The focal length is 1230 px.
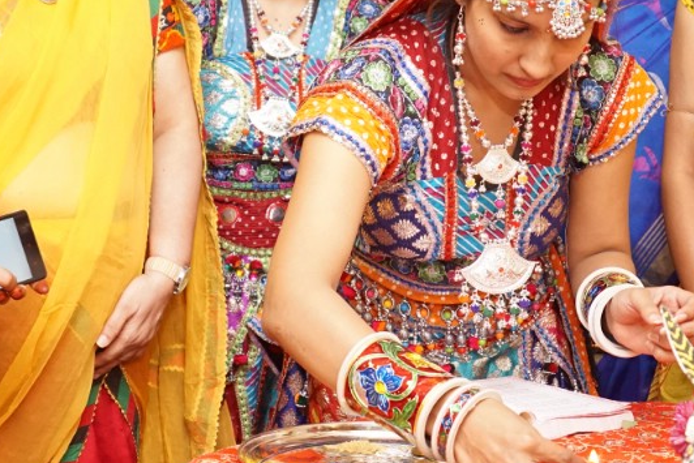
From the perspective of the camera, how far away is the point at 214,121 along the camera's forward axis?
8.89ft

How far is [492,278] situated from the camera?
1.96 meters

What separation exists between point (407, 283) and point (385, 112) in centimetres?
30

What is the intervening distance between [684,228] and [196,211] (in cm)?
96

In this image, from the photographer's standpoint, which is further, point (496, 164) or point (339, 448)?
point (496, 164)

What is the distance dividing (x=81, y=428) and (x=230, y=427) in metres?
0.44

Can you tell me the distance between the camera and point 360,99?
182 centimetres

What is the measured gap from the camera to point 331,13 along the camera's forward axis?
290 cm

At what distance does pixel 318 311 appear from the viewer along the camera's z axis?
5.15ft

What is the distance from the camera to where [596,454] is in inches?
58.9

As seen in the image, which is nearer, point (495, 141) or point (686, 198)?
point (495, 141)

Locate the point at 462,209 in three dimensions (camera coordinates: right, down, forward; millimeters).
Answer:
(182, -36, 1960)

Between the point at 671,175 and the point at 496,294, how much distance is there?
2.30 feet

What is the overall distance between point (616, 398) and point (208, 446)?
3.16 ft

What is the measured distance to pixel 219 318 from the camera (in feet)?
8.11

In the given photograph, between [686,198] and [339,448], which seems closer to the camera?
[339,448]

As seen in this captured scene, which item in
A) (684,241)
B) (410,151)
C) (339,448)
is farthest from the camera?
(684,241)

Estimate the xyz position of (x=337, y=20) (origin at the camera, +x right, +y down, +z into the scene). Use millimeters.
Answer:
(-23, -502, 2893)

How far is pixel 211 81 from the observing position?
9.02 feet

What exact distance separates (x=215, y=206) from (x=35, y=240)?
0.75 metres

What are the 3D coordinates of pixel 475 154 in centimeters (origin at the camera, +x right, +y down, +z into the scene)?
(21, -12, 198)

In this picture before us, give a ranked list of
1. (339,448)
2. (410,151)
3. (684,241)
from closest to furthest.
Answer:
(339,448) < (410,151) < (684,241)

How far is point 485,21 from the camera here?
1.83 metres
